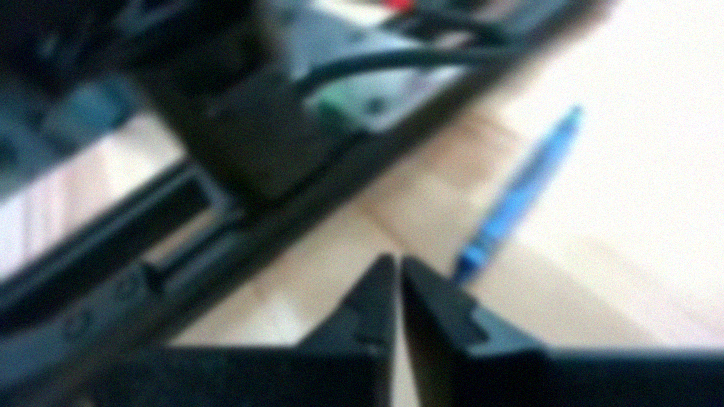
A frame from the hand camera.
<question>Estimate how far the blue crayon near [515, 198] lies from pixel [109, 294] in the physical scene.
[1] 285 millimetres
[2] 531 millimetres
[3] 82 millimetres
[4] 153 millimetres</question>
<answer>4</answer>
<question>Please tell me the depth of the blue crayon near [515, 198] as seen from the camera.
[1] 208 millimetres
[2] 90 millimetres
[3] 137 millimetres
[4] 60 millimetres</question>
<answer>3</answer>
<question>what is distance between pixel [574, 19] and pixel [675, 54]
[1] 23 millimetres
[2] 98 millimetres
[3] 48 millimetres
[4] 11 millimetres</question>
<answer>3</answer>
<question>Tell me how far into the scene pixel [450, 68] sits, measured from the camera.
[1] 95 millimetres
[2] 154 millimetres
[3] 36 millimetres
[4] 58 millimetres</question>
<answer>2</answer>
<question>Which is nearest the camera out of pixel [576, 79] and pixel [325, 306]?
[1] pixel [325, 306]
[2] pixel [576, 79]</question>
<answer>1</answer>
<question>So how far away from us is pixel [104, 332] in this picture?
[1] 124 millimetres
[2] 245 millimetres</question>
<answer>1</answer>
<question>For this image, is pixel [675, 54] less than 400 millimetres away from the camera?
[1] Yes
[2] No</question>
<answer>1</answer>
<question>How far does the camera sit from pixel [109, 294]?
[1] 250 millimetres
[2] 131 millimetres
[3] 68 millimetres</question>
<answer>2</answer>
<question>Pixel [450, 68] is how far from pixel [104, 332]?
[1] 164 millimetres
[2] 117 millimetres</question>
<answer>1</answer>
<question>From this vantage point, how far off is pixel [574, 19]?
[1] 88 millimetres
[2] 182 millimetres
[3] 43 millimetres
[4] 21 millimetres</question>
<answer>2</answer>
